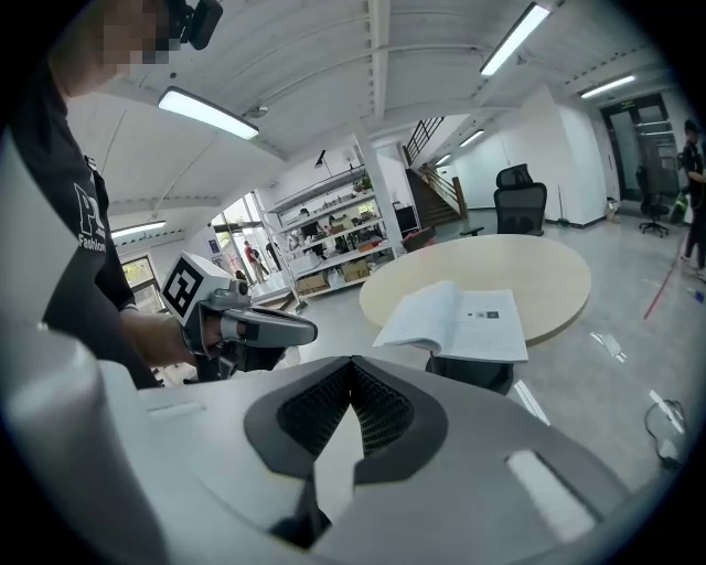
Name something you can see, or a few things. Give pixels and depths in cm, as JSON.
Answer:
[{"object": "book", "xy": [457, 321], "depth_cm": 36.7}]

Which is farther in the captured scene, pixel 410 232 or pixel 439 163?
pixel 439 163

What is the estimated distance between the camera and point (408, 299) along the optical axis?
1.819 feet

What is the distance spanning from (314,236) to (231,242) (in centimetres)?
431.6

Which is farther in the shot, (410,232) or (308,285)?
(410,232)

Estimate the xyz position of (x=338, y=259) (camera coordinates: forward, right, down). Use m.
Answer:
(2.883, -0.280, -0.323)

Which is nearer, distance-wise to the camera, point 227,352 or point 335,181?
point 227,352

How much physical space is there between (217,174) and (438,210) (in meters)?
5.872

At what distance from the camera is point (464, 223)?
4016 mm

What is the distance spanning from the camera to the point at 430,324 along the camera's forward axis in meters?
0.371

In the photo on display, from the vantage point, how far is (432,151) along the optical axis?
4.372m

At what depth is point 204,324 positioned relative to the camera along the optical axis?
0.139 m

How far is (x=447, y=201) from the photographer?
485.2 centimetres

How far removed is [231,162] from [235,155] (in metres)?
0.217

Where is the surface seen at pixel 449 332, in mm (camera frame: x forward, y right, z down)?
(347, 220, 126)

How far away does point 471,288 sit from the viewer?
47.0 centimetres

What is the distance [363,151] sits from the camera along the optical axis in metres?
2.419

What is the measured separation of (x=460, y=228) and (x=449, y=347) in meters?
4.397
